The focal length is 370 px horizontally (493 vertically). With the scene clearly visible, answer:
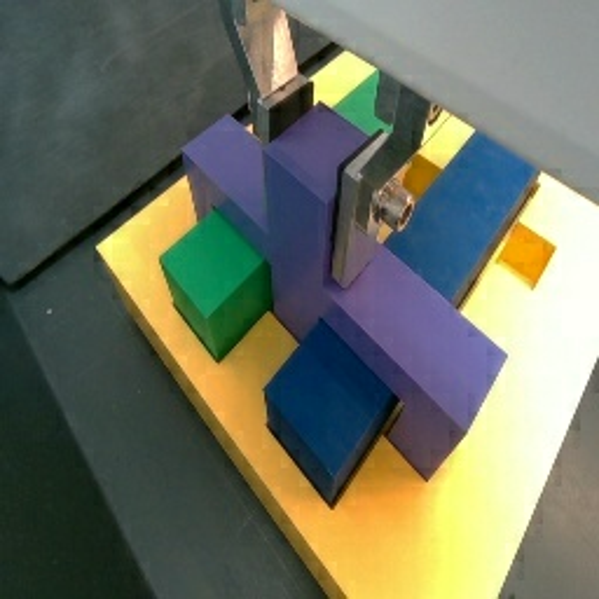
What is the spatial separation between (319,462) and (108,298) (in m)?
0.202

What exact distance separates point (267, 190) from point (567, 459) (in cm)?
20.3

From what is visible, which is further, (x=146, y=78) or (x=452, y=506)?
(x=146, y=78)

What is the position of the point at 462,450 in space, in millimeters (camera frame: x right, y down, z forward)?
(73, 48, 156)

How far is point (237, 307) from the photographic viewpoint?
6.71 inches

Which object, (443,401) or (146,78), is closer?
(443,401)

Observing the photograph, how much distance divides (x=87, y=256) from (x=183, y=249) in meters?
0.154

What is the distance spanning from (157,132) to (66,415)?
0.187 metres

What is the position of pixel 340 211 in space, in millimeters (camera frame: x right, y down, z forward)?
(16, -22, 119)

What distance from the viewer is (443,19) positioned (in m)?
0.061

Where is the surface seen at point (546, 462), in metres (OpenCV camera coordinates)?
(0.107, 0.051, 0.153)

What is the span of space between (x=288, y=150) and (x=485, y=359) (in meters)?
0.089

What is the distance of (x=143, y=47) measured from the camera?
305 mm

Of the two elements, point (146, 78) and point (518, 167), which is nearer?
point (518, 167)

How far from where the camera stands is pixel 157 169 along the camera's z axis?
1.034 feet

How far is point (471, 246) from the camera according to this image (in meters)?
0.171

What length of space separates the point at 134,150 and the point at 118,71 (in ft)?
0.158

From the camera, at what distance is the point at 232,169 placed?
0.175 meters

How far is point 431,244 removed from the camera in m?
0.172

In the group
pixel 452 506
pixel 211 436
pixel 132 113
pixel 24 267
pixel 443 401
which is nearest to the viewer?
pixel 443 401

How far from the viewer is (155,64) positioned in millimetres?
311

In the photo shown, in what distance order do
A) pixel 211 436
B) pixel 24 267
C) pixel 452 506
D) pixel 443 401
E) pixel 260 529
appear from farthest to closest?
1. pixel 24 267
2. pixel 211 436
3. pixel 260 529
4. pixel 452 506
5. pixel 443 401

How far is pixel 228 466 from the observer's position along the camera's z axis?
0.681 ft
